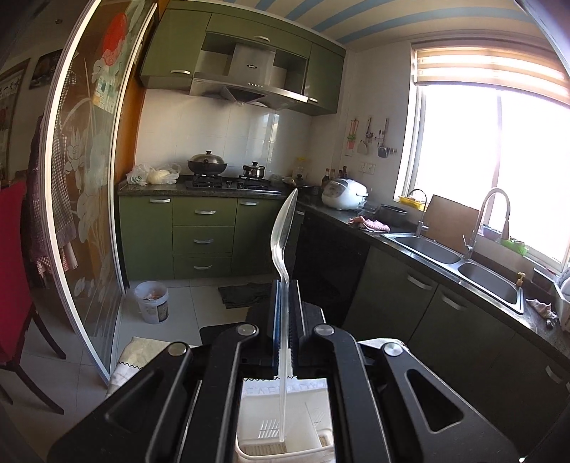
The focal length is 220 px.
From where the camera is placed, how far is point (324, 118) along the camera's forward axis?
2036 millimetres

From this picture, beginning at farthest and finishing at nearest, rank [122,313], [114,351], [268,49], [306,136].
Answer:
[306,136] → [268,49] → [122,313] → [114,351]

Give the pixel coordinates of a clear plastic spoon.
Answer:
(283,232)

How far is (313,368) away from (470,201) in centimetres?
155.8

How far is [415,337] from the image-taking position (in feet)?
2.44

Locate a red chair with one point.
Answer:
(14,285)

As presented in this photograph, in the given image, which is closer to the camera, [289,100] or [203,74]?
[203,74]

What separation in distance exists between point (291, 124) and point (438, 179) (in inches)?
60.26

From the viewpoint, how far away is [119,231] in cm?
124.4

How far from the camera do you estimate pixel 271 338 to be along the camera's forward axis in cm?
7.9

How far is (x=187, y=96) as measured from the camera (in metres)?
1.56

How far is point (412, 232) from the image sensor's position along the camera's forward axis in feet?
4.06

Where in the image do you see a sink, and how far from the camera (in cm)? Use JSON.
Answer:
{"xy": [457, 257], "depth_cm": 92.6}

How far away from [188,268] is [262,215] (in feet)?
2.37

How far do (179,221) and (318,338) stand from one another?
1543mm

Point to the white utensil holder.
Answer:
(285, 421)

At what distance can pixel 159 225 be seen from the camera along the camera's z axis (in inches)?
53.55

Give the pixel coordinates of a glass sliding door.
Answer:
(85,214)

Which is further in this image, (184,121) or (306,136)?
(306,136)

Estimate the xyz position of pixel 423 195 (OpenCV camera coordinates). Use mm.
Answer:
(998, -262, 1348)

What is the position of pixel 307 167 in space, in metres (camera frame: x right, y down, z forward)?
(0.232, -0.670, 2.231)

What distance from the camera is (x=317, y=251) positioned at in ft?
4.56
